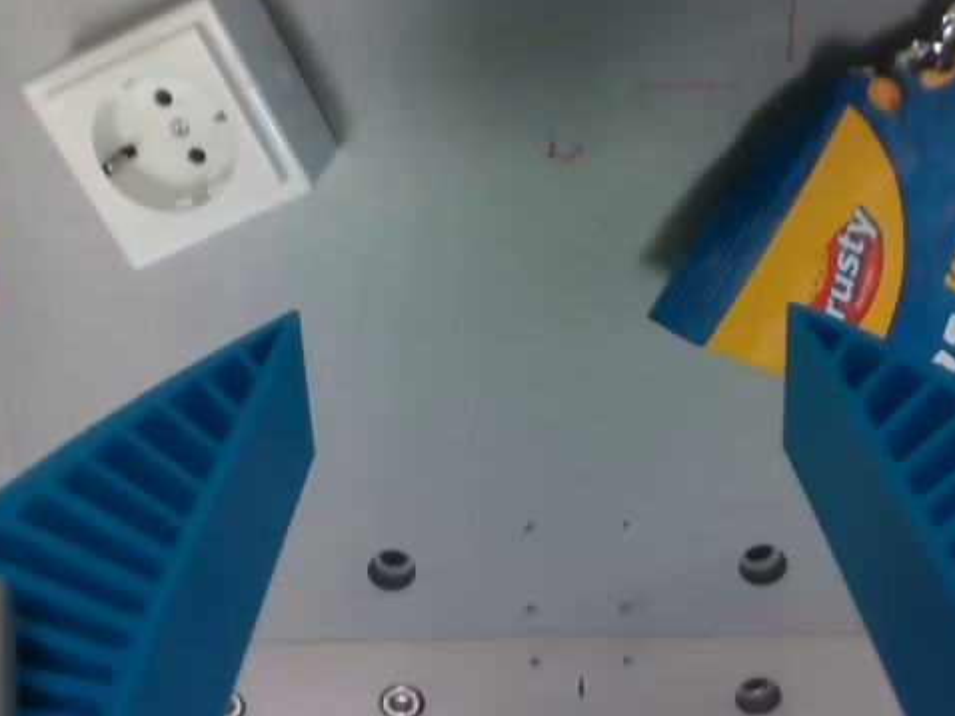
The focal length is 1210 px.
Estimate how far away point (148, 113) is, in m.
0.360
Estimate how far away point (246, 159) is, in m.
0.350
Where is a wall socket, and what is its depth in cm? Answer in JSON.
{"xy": [188, 127], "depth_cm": 36.1}
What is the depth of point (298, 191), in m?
0.354
